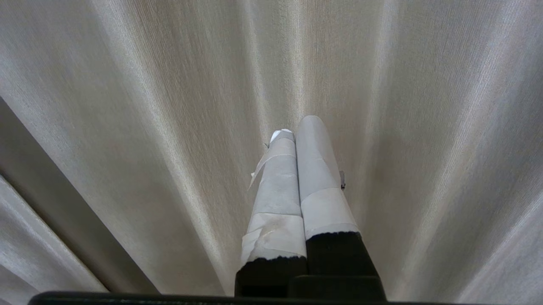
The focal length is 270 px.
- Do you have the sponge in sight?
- No
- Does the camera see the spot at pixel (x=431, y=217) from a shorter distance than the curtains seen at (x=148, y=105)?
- No
